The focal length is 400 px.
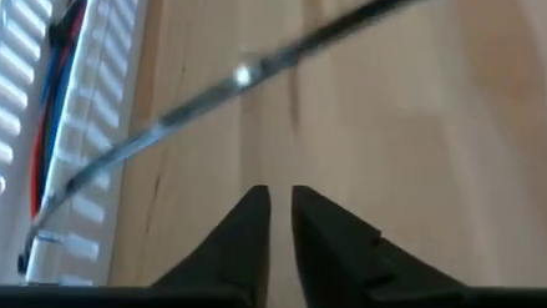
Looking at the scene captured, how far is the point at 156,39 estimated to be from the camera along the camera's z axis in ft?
0.687

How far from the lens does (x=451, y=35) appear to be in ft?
0.629

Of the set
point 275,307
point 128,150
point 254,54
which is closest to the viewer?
point 275,307

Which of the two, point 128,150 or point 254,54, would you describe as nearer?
point 128,150

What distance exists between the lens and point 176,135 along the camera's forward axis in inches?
7.31

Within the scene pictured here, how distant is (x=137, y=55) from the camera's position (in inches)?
7.99

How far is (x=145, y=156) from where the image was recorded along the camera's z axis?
0.601 feet

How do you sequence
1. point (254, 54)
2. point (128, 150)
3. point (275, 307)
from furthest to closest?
point (254, 54) → point (128, 150) → point (275, 307)

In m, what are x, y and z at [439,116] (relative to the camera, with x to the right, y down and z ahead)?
(0.070, -0.016, 0.177)

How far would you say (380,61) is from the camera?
7.48 inches

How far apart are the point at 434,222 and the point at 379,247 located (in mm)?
99

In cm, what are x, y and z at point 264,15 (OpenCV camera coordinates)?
(-0.5, -7.2, 20.8)

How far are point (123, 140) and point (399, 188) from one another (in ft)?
0.399

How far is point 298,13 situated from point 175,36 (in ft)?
0.216

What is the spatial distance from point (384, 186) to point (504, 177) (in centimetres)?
4.5

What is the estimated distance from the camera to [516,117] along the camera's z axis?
0.174 meters

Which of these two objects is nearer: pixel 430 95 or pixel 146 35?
pixel 430 95

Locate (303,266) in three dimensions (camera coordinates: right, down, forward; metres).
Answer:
(0.006, 0.024, 0.091)

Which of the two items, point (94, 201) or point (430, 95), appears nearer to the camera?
point (94, 201)

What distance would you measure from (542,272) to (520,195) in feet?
0.092

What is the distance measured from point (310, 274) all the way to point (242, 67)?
0.132m

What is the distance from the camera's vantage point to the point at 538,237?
0.155m

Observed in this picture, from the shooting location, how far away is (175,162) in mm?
180
